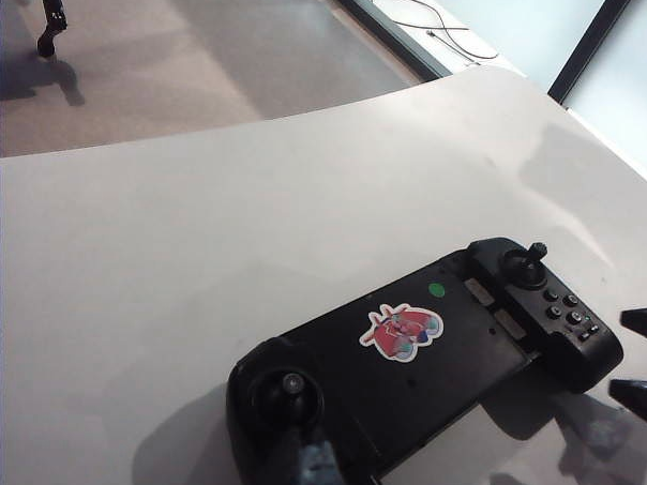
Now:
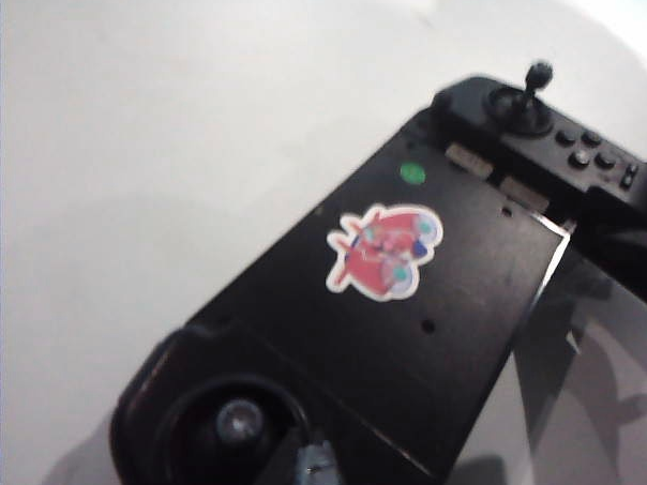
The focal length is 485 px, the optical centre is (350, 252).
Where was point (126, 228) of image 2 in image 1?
[290, 245]
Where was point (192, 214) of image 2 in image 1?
[323, 246]
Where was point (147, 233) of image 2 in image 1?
[299, 250]
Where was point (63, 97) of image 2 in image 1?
[273, 178]
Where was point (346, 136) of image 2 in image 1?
[422, 222]
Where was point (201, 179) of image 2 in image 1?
[332, 230]
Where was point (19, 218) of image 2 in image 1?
[243, 230]
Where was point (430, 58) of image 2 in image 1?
[493, 186]
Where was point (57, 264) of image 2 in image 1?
[255, 255]
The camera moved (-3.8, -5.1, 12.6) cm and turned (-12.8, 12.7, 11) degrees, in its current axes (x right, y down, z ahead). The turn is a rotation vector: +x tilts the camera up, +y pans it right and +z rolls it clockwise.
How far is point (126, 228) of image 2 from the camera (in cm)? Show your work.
Match in image 1: (290, 245)
Lens distortion: small
Corrected for the turn = (290, 245) rotated by (12.8, -12.7, -11) degrees = (162, 155)
Shift in y = 155 − 228 = -73 px
Pixels from centre = 155 − 252 = -97 px
Depth = (focal length × move down − pixels from centre × move ahead) / shift = (485 × (-5.1) − (-97) × 12.6) / (-73) = (-2473.5 − (-1222.2)) / (-73) = -1251.3 / (-73) = 17.1 cm
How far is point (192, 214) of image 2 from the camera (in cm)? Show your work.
Match in image 1: (323, 246)
Lens distortion: small
Corrected for the turn = (323, 246) rotated by (12.8, -12.7, -11) degrees = (198, 150)
Shift in y = 150 − 214 = -64 px
Pixels from centre = 150 − 252 = -102 px
Depth = (focal length × move down − pixels from centre × move ahead) / shift = (485 × (-5.1) − (-102) × 12.6) / (-64) = (-2473.5 − (-1285.2)) / (-64) = -1188.3 / (-64) = 18.6 cm
